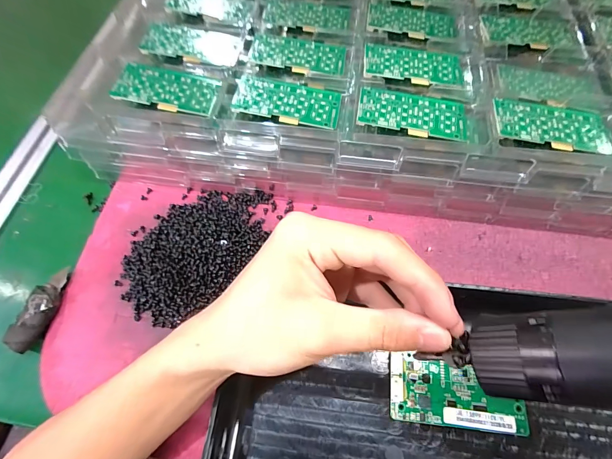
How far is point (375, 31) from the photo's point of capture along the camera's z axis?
1.150ft

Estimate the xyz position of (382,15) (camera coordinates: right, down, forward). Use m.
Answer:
(0.082, -0.230, 0.353)

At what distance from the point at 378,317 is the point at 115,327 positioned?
232mm

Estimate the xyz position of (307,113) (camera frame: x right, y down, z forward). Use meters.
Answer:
(0.002, -0.104, 0.293)

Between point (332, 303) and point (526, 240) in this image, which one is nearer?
point (332, 303)

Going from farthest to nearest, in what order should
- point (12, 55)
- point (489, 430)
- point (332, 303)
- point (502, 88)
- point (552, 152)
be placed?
point (12, 55), point (502, 88), point (552, 152), point (489, 430), point (332, 303)

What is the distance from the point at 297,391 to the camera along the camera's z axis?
0.25 meters

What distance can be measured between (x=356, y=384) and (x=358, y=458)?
4.7cm

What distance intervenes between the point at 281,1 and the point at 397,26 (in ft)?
0.43

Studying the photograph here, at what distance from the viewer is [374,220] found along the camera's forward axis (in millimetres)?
314

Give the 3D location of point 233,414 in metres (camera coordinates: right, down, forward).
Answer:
(-0.051, 0.130, 0.228)

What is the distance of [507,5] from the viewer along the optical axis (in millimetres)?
365

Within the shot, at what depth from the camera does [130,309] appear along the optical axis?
0.28 meters

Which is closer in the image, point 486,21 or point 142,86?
point 142,86

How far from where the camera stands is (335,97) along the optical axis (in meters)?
0.30

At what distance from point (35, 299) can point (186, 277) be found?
0.404 ft

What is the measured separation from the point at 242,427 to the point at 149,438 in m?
0.07

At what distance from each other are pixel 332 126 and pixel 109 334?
0.842ft

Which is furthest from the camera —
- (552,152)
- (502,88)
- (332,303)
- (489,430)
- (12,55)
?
(12,55)

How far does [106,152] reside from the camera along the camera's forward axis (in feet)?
1.00

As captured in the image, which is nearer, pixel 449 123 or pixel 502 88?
pixel 449 123

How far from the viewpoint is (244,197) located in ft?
1.07

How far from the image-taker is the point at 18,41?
1239mm
